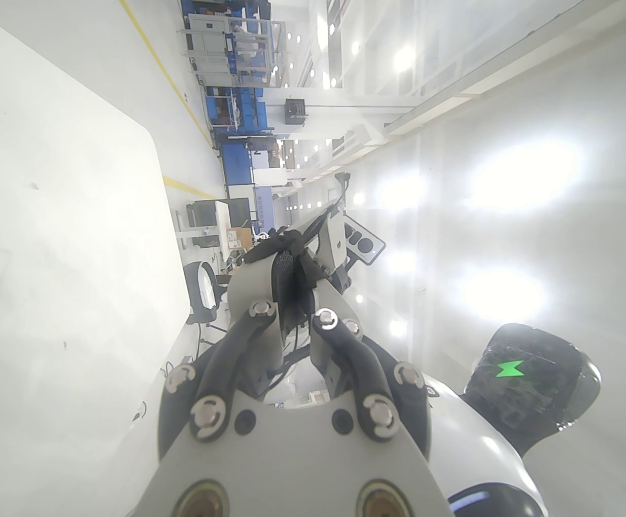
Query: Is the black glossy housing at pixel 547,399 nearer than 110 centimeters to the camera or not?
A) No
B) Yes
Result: B)
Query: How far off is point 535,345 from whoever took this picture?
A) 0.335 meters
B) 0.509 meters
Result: B)
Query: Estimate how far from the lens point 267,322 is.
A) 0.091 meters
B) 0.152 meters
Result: A)
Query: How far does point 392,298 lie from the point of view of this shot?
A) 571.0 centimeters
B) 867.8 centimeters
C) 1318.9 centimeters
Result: A)
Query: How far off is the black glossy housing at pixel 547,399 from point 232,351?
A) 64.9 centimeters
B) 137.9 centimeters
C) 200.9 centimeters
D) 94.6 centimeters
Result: A)
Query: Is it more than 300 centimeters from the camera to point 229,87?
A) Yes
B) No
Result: A)
